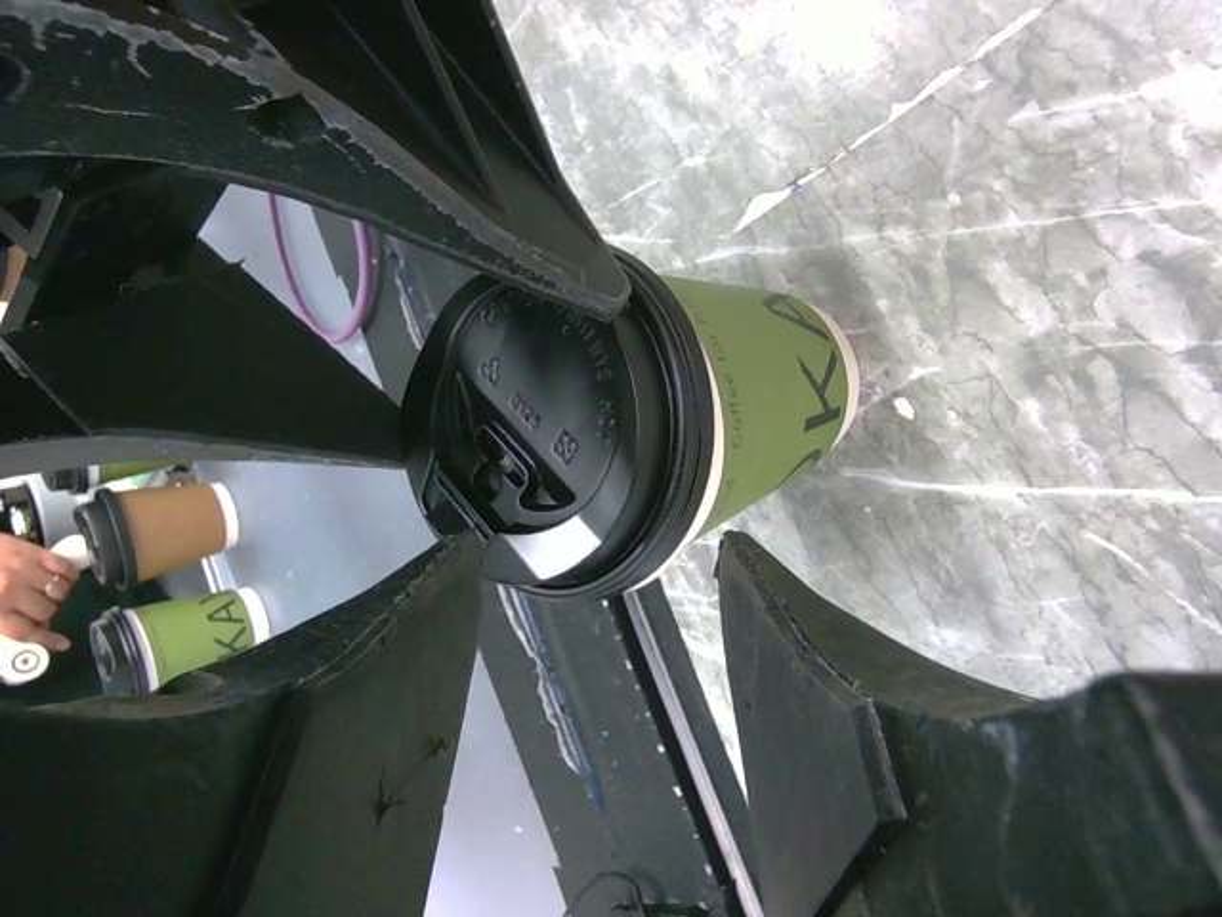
the coffee cup @ (146, 533) real width = 71 millimeters.
the coffee cup @ (146, 533) range from camera = 610 millimeters.
